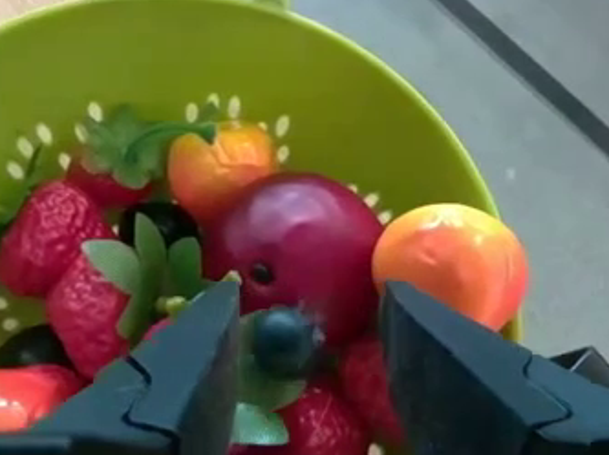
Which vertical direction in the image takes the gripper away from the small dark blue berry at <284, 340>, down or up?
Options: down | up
up
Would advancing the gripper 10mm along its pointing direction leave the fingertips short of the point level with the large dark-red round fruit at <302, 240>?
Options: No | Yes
Yes
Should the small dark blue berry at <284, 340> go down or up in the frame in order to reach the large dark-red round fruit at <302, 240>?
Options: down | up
up
